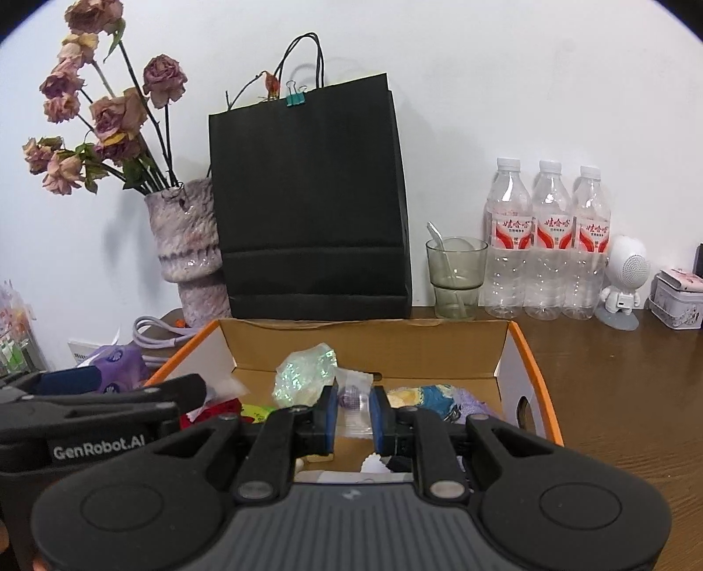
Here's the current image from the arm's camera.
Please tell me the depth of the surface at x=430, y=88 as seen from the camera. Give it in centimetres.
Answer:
Approximately 36.8 centimetres.
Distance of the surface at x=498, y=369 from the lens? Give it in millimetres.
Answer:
Close to 318 millimetres.
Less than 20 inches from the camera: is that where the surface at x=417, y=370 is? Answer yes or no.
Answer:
yes
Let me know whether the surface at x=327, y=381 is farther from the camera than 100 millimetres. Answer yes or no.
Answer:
yes
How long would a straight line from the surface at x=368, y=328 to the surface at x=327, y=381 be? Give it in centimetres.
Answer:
About 6.9 centimetres.
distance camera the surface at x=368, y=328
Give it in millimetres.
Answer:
The surface at x=368, y=328 sits about 329 millimetres away.
